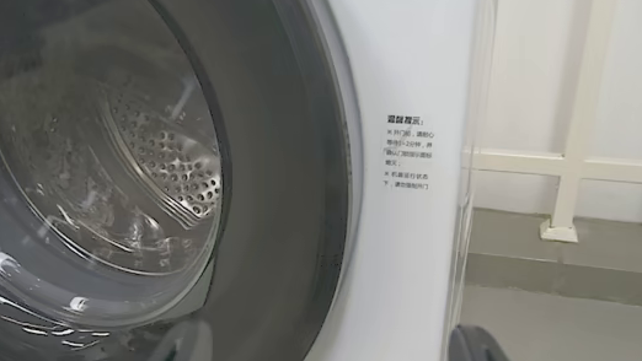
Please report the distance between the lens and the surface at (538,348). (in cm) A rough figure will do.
99
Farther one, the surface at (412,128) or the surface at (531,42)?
surface at (531,42)
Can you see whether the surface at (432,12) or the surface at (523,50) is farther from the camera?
surface at (523,50)
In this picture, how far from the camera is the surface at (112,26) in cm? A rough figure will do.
43
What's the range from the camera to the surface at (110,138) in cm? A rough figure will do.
48
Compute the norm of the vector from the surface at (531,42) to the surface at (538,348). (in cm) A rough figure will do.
54
